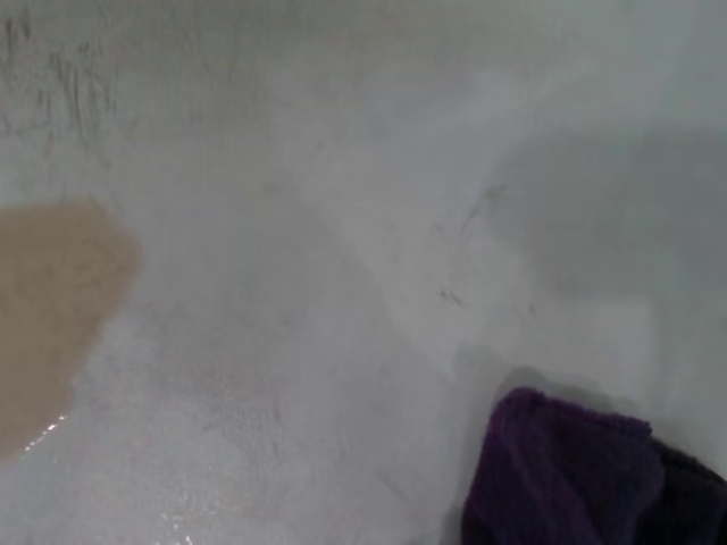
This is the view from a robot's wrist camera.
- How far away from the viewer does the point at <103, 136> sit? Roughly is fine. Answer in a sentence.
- It's 8 inches away.
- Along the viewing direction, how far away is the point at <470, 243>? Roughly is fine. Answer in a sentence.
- It's roughly 8 inches from the lens.
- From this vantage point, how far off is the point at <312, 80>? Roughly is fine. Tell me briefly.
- 9 inches.
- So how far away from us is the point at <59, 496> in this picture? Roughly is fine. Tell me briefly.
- 8 inches from the camera.
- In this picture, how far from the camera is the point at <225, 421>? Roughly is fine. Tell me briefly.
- Maybe 8 inches.
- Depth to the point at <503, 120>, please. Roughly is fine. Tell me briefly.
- Estimated at 9 inches.
